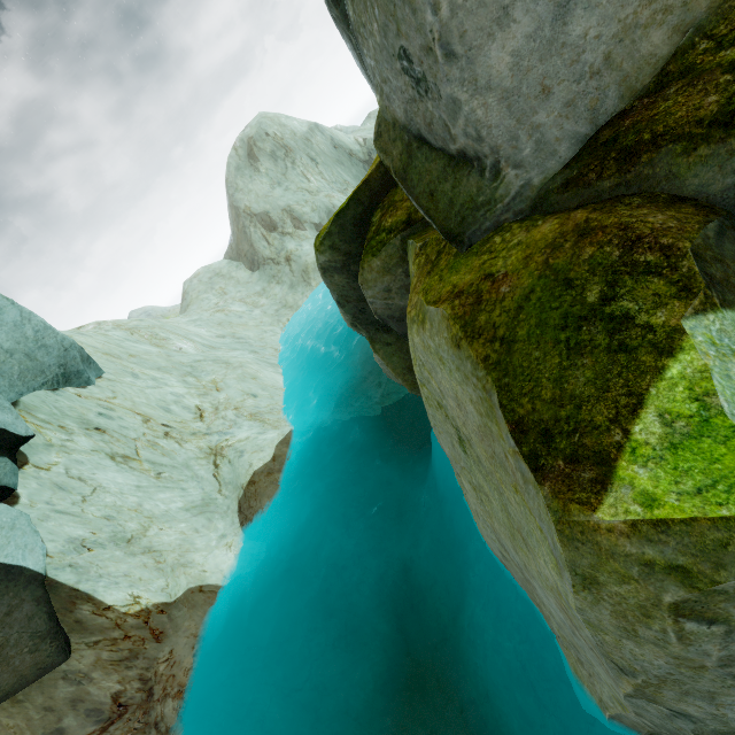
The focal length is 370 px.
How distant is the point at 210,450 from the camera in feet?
54.9

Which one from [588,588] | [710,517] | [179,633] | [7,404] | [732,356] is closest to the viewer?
[710,517]

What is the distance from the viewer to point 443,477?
12156 mm

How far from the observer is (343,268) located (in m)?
8.66

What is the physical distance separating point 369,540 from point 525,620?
643cm

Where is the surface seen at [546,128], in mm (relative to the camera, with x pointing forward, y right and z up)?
(3270, 1589, 2130)

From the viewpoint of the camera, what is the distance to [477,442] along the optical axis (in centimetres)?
430

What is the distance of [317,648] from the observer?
1189 centimetres

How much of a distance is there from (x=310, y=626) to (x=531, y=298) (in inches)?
531

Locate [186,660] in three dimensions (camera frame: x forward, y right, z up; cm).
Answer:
(1173, -577, -936)

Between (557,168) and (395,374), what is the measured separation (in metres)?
7.95

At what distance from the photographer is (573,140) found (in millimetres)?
3291

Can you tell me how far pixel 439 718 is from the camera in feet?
35.0

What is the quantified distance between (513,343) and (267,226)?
35945 millimetres

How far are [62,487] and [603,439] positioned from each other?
685 inches

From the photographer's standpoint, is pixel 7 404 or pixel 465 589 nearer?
pixel 465 589

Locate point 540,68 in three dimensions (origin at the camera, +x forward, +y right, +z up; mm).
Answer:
(3033, 1427, 2469)

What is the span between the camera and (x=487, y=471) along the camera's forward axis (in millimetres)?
4398

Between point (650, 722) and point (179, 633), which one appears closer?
point (650, 722)

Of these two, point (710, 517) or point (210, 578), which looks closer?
point (710, 517)

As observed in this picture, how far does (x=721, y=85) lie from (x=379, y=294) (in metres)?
5.32

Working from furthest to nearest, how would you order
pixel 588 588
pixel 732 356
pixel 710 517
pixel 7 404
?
pixel 7 404 → pixel 588 588 → pixel 732 356 → pixel 710 517

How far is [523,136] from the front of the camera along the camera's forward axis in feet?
10.9
